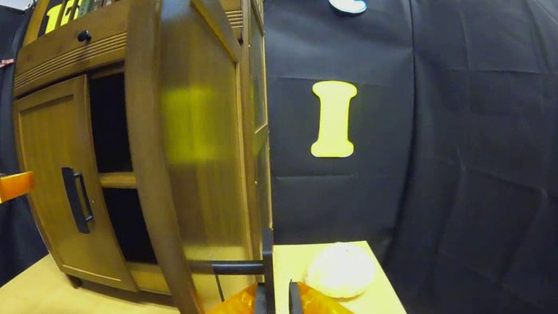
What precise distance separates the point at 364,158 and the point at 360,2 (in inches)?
28.93

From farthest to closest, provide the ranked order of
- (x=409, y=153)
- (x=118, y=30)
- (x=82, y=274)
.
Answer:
(x=409, y=153)
(x=82, y=274)
(x=118, y=30)

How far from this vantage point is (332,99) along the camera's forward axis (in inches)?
35.71

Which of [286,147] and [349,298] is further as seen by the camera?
[286,147]

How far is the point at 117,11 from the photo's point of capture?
0.310 m

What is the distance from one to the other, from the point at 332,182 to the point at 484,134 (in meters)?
0.610

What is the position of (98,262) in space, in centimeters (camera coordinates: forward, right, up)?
(42.5, -40.9, -26.5)

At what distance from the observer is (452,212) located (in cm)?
75.3

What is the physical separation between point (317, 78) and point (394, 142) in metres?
0.425

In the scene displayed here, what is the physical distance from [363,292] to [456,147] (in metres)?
0.630

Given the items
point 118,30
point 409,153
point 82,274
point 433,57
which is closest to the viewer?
point 118,30

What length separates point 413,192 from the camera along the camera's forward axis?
0.964 meters

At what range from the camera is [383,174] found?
0.996m

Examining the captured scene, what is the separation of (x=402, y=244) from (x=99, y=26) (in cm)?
132.8

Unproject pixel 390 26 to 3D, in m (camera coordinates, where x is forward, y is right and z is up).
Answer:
(0.864, 0.468, 0.624)

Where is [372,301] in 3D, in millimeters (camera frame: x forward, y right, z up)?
(521, 244, -415)

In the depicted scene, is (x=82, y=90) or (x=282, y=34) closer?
(x=82, y=90)

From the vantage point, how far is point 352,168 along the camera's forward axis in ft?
3.201

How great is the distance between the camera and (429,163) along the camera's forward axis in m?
0.880

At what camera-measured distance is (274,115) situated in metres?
0.905

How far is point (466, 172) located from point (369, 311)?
23.56 inches

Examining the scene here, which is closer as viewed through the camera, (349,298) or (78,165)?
(78,165)

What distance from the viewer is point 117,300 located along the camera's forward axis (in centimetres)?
49.1
